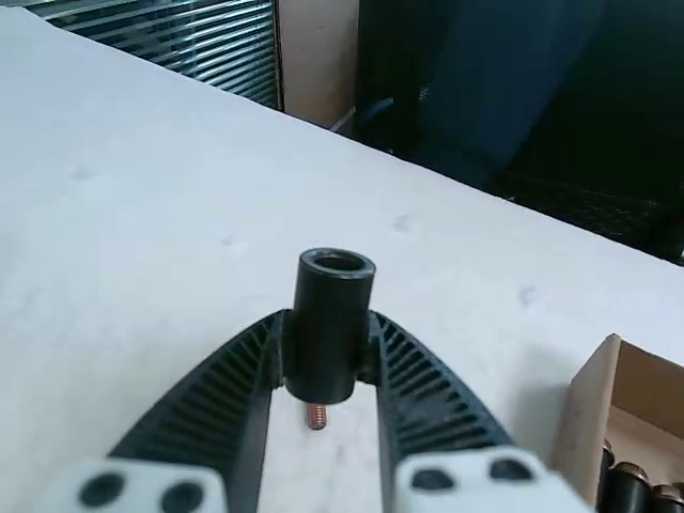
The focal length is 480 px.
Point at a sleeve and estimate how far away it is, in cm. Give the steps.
Pixel: (333, 322)
Opposite edges: (314, 403), (342, 249)
Size in pixels = √((342 - 314)² + (403 - 249)²) = 157 px
Real size ≈ 4.1 cm
Distance from the camera = focal length · real size / size in pixels = 480 · 4.1 / 157 = 12.5 cm
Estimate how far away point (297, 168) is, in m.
0.478
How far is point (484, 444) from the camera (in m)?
0.085
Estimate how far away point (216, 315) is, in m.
0.315
